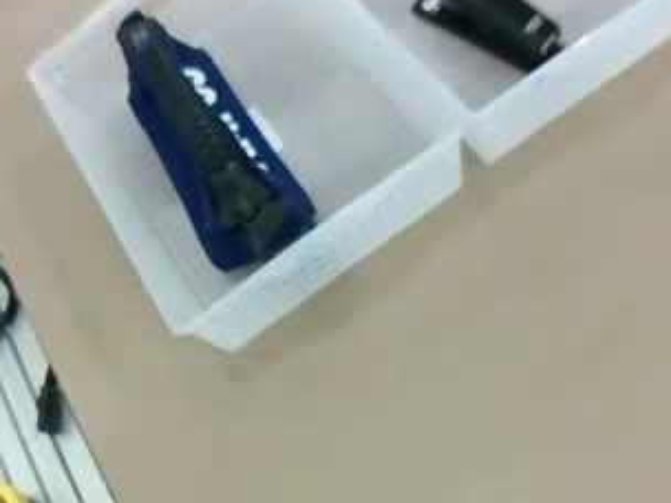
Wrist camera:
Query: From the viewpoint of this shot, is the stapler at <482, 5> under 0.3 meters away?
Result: no
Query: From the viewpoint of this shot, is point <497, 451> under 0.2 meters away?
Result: no
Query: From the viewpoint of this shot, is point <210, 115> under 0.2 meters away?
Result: no
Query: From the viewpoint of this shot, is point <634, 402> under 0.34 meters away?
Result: no
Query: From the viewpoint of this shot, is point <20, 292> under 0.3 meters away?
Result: no
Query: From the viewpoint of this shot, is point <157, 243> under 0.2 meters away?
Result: no
